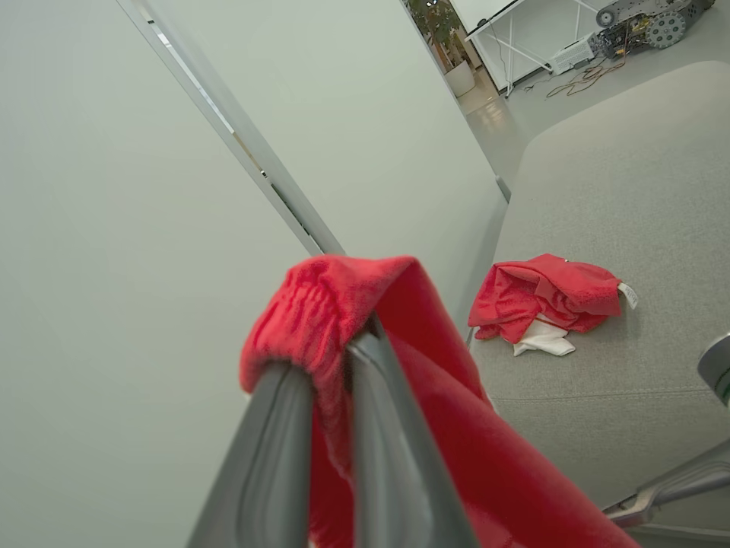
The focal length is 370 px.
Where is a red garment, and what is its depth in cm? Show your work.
Location: (549, 286)
Edge pixels: (471, 308), (617, 284)
Size in the image = sqrt((617 - 471)^2 + (308 - 284)^2) = 148 px
Physical size: about 19.9 cm
Distance = focal length * physical size / size in the image = 370 * 19.9 / 148 = 49.7 cm
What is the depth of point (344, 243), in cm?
82.3
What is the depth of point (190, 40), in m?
0.65
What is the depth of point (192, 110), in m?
0.63
